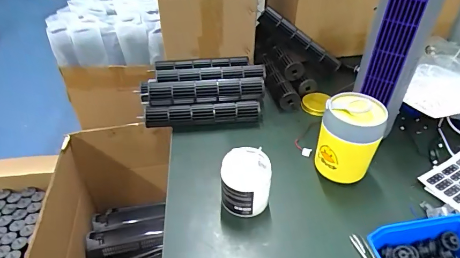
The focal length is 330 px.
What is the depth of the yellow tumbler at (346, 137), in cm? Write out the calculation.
Edge pixels: (361, 93), (338, 182)
Actual span ≈ 15.2 cm
Apparent span = sqrt((361 - 338)^2 + (182 - 93)^2) = 92 px
Depth = focal length * actual span / apparent span = 330 * 15.2 / 92 = 54.5 cm
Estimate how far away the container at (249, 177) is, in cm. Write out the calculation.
Edge pixels: (246, 146), (246, 217)
Actual span ≈ 10.8 cm
Apparent span = 217 - 146 = 71 px
Depth = focal length * actual span / apparent span = 330 * 10.8 / 71 = 50.2 cm
